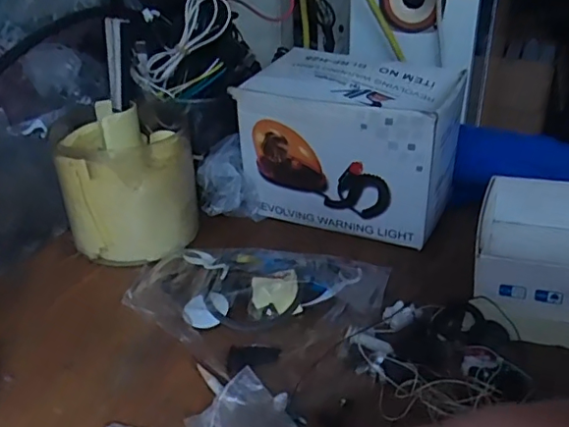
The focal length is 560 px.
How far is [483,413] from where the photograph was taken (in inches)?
11.03

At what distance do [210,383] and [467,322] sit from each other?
208 millimetres

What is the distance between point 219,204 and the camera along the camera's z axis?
0.572 m

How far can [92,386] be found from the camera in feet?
1.370

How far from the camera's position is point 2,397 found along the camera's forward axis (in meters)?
0.410

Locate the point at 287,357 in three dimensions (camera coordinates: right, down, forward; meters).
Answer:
(0.003, 0.107, 0.417)

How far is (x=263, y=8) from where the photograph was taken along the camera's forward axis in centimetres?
70.1

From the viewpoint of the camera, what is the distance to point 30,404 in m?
0.405

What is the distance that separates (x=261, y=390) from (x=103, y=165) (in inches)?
9.75

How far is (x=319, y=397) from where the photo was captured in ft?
1.277

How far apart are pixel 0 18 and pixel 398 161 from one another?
466mm

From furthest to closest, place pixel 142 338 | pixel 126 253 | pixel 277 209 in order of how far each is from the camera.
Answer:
pixel 277 209 > pixel 126 253 > pixel 142 338

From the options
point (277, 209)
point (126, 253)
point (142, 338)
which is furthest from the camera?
point (277, 209)

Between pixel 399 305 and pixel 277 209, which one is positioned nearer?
pixel 399 305

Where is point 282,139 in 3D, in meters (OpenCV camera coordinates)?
(-0.001, -0.073, 0.548)

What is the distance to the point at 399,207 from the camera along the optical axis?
21.02 inches

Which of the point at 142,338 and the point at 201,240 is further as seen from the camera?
the point at 201,240

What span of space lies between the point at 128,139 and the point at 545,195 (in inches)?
16.32

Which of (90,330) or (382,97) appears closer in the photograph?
(90,330)

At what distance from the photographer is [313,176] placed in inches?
21.78

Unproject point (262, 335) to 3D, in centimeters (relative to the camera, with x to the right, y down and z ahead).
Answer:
(-1.7, 9.8, 45.0)

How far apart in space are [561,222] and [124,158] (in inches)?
16.86
